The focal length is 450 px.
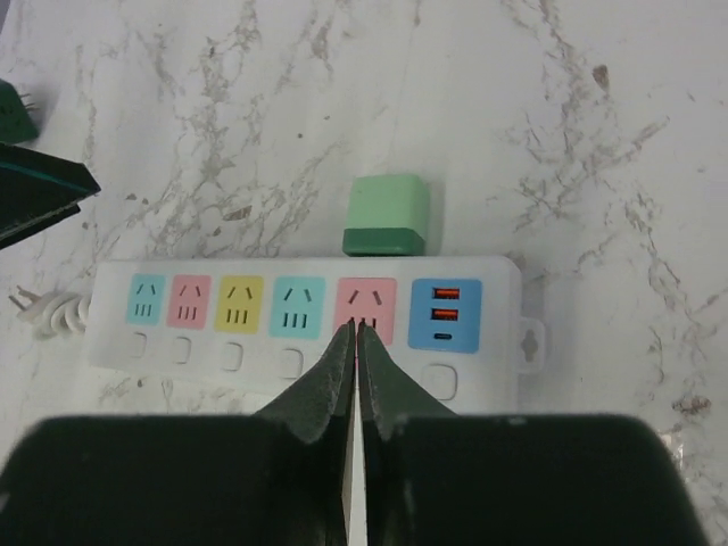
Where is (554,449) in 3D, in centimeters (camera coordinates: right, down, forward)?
(1.4, 1.3, 3.2)

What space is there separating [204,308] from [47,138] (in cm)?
34.4

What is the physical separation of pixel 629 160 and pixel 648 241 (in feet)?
0.135

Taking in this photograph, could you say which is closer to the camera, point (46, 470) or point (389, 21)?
point (46, 470)

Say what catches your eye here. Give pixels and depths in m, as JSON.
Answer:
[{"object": "socket", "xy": [245, 347], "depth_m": 0.256}, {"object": "pink outlet", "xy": [381, 302], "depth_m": 0.223}]

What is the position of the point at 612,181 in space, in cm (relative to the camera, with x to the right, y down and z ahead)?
(12.2, -4.5, 21.5)

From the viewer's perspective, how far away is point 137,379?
0.334m

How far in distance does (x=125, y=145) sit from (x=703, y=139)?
1.388 feet

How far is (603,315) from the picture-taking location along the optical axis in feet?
0.673

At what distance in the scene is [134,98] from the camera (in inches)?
16.01

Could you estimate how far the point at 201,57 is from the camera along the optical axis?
0.375 meters

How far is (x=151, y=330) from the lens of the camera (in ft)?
0.961

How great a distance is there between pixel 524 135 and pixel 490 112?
0.025 m

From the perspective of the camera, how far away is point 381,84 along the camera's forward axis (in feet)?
0.940

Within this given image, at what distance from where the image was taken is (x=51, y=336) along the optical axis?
15.46 inches

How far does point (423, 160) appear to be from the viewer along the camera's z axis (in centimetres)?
26.2

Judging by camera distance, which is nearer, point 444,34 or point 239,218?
point 444,34

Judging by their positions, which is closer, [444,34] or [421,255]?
[421,255]
